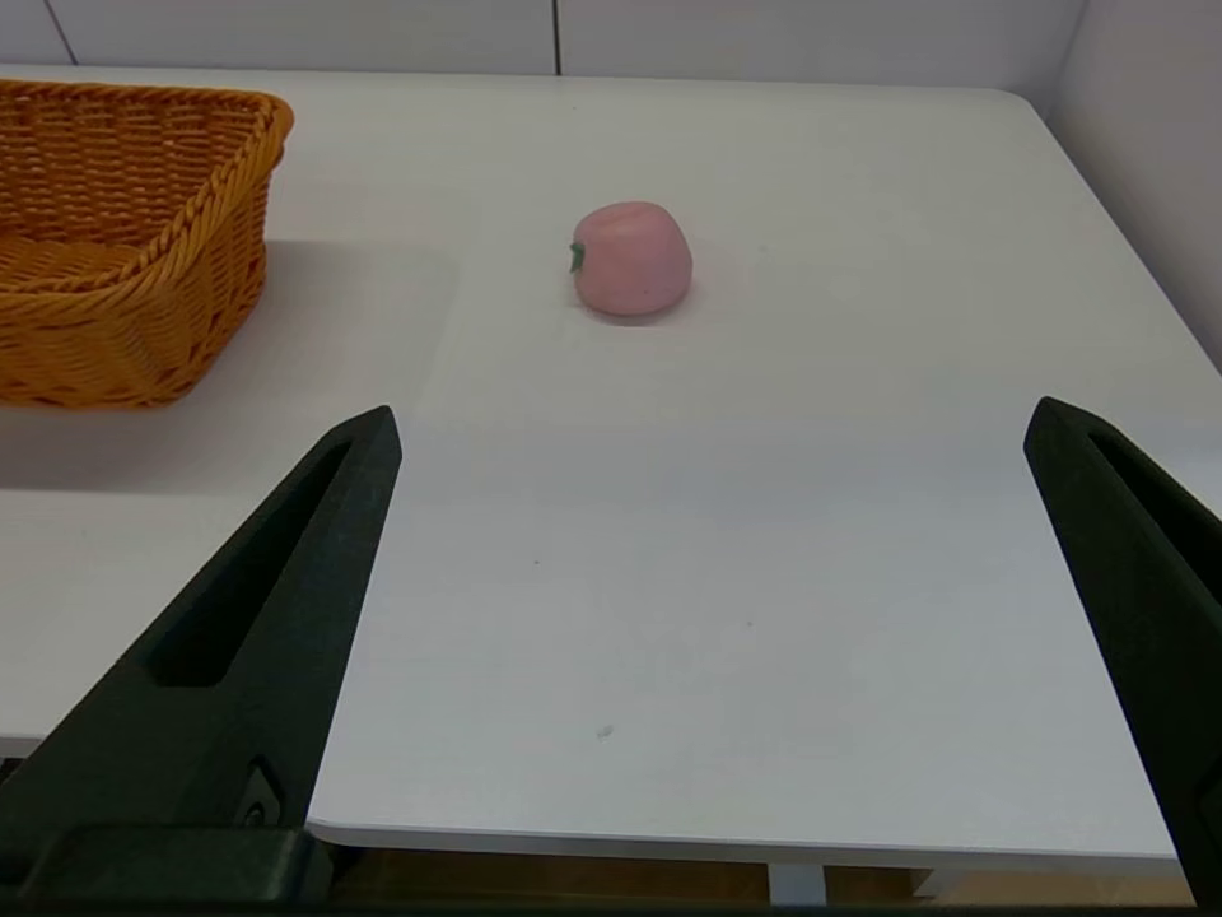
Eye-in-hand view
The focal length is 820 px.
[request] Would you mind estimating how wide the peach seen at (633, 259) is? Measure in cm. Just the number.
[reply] 6.1
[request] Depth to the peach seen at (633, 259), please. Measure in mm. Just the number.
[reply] 400
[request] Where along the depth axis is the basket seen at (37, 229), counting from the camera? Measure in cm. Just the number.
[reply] 45.4
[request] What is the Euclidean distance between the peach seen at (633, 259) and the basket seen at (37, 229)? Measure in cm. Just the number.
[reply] 33.7
